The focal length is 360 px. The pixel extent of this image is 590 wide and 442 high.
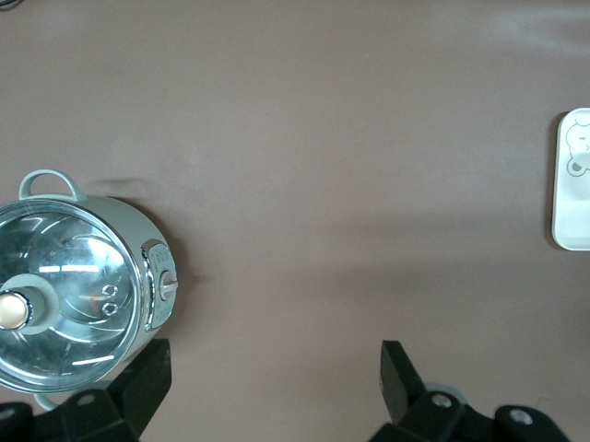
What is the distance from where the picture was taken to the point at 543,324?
1.896 ft

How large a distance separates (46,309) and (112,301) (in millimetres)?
98

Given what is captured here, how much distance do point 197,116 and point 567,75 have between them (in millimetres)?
580

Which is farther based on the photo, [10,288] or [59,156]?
[59,156]

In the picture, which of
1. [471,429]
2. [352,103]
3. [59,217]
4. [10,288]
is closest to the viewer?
[471,429]

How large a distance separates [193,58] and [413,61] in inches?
13.42

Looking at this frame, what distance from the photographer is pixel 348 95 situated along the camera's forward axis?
1.815 feet

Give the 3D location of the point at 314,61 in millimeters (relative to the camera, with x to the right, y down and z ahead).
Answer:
(26, -253, 549)

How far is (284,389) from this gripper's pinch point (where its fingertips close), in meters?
0.465

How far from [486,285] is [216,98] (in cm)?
52.3

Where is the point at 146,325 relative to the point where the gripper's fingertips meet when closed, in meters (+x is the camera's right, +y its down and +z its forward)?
(-0.186, 0.068, 0.296)

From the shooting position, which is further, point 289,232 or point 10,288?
point 289,232

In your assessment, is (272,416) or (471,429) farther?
(272,416)

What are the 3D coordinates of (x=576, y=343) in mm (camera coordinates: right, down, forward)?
(456, 193, 580)

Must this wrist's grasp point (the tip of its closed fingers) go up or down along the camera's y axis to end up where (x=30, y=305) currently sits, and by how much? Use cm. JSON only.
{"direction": "down", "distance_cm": 2.4}

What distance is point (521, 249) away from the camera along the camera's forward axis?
1.871ft

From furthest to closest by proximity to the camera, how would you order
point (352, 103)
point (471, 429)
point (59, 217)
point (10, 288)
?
point (352, 103)
point (59, 217)
point (10, 288)
point (471, 429)

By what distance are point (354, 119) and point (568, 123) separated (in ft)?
1.101

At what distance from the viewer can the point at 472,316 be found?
0.576 m

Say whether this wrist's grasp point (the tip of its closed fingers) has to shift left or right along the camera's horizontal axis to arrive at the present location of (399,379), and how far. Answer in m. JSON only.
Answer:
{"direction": "right", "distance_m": 0.044}

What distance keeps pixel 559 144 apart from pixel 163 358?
644 mm

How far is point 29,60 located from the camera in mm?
545

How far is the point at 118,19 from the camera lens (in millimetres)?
543

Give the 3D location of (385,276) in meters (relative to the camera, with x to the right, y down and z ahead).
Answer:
(0.140, 0.083, 0.571)

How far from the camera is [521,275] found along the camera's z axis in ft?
1.880

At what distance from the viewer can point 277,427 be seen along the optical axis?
1.920ft

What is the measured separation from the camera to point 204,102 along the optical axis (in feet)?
1.811
